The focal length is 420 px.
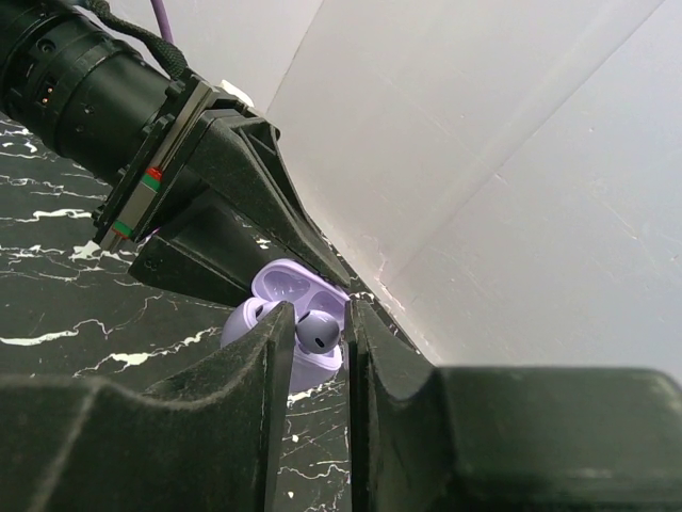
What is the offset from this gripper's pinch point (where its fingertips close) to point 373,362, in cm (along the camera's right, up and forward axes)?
(1.5, -0.4, -6.2)

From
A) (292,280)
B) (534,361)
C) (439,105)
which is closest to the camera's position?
(292,280)

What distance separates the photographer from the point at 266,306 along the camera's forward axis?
0.157 m

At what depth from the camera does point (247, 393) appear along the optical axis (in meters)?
0.072

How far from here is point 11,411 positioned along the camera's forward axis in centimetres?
3.1

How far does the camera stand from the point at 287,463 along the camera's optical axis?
1.148 ft

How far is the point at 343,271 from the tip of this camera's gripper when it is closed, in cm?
3.3

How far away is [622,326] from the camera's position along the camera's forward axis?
46.3 cm

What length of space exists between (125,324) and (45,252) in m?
0.099

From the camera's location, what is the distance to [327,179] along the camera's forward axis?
0.706 metres

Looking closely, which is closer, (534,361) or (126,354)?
(126,354)

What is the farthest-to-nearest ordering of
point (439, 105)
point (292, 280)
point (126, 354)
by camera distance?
point (439, 105) → point (126, 354) → point (292, 280)

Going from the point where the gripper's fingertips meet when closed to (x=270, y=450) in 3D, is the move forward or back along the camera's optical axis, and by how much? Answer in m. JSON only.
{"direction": "back", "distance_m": 0.052}

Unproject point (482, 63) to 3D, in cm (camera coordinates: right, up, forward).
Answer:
(18.3, 25.6, 54.4)

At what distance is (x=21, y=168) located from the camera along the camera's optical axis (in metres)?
0.426

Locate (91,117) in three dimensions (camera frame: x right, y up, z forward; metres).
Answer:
(-0.103, 0.058, 0.171)

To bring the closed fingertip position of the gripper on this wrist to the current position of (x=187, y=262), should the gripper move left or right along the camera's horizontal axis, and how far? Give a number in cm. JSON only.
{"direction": "left", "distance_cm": 5.5}

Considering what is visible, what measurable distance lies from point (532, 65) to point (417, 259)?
288 mm

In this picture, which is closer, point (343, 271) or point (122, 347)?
point (343, 271)

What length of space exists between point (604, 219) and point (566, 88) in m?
0.160

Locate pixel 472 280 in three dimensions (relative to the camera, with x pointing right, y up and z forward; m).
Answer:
(0.177, -0.027, 0.567)

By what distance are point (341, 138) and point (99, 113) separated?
1.777 feet

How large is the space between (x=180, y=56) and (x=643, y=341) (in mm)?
514

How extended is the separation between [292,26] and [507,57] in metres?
0.358

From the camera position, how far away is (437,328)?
0.601 metres

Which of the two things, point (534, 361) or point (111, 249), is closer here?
point (111, 249)

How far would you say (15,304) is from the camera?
0.321 m
